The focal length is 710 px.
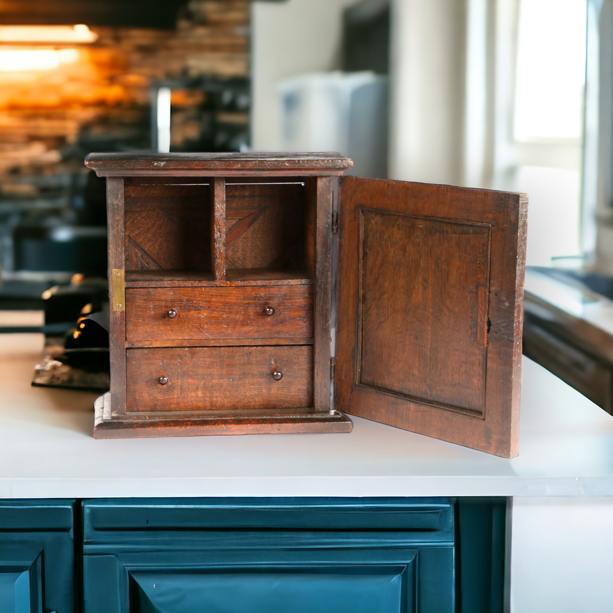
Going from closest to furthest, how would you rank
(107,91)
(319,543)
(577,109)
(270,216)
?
(319,543) → (270,216) → (577,109) → (107,91)

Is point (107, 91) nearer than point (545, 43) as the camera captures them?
No

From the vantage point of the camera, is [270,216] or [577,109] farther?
[577,109]

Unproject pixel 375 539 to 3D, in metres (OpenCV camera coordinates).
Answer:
(0.09, 0.30, 0.92)

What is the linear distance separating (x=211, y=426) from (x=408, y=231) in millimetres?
402

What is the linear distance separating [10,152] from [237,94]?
30.9 inches

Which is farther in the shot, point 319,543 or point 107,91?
point 107,91

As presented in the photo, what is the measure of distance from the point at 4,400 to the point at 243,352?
1.40 feet

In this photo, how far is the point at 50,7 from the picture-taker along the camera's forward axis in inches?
93.1

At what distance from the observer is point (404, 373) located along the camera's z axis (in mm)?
1052

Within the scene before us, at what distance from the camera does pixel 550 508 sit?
91 cm

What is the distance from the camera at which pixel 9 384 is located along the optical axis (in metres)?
1.26

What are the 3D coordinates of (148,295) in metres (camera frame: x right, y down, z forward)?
(-0.23, -0.02, 1.03)

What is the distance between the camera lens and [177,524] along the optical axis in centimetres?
90

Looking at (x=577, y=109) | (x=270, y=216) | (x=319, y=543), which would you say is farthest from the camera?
(x=577, y=109)

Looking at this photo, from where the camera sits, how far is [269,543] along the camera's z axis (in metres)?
0.91

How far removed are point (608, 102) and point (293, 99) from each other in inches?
43.4

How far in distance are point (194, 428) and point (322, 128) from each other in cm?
158

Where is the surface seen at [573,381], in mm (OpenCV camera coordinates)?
(576, 162, 1527)

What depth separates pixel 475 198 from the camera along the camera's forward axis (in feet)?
3.10

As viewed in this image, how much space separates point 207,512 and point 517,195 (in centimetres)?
56

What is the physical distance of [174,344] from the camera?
1049 millimetres

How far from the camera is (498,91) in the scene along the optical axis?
222 cm
